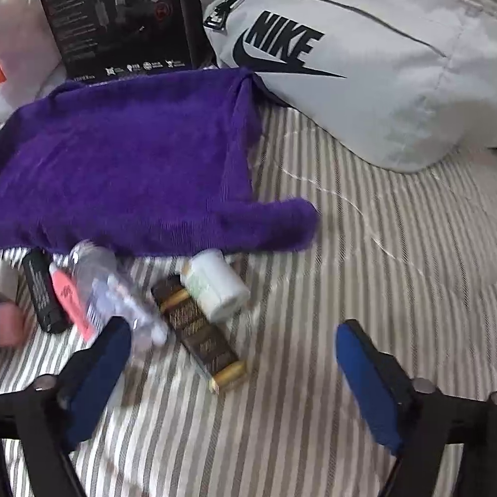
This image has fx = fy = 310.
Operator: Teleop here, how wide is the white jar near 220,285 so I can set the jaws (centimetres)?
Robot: I'd put it at 2.8cm.
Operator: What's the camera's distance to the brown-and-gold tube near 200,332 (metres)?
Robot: It's about 0.167m away.
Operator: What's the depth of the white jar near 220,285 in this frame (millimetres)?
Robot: Maybe 164mm.
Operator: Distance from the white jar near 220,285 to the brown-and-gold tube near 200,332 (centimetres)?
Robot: About 3.0cm apart.
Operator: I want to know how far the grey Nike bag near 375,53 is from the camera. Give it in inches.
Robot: Depth: 6.6in.
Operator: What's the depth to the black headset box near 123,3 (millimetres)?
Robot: Depth: 285mm.
